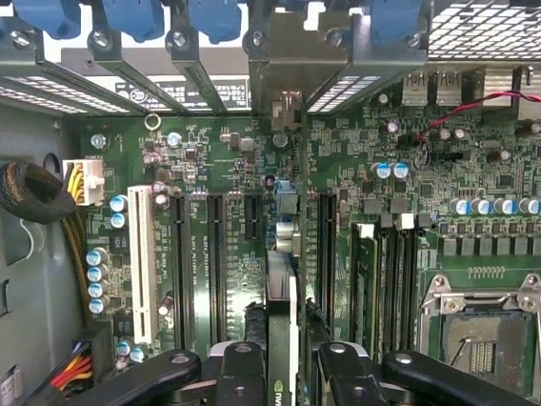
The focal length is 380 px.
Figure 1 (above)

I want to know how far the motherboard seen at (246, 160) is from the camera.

around 20.8 centimetres

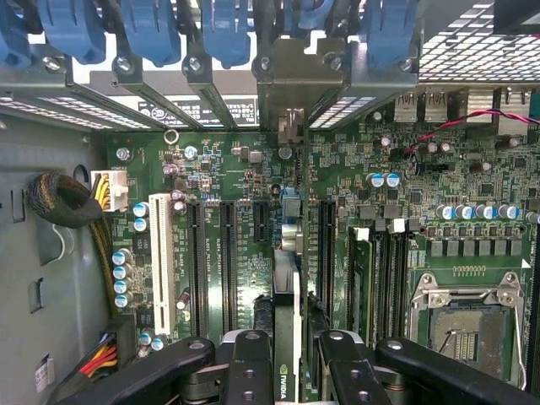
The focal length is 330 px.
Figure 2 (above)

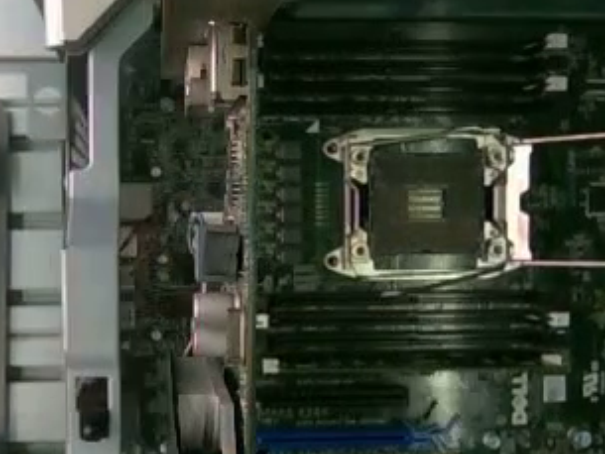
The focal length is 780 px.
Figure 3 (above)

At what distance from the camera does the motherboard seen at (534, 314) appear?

around 41.4 centimetres

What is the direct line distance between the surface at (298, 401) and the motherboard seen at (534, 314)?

around 12.7 centimetres

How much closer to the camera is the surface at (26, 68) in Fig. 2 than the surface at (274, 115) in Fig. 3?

29.8 centimetres

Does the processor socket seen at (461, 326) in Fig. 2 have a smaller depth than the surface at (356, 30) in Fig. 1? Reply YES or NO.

NO

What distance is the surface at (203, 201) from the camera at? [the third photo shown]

around 38.5 centimetres

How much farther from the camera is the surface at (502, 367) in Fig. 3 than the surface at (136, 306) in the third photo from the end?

20.7 centimetres

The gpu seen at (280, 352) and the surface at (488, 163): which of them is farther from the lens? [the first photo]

the surface at (488, 163)

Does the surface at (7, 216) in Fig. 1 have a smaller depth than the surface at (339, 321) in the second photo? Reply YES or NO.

YES

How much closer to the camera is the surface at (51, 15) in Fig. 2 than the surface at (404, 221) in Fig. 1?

11.7 centimetres

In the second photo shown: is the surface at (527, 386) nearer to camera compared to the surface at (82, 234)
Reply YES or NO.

NO

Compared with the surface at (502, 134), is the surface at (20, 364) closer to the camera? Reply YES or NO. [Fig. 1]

YES

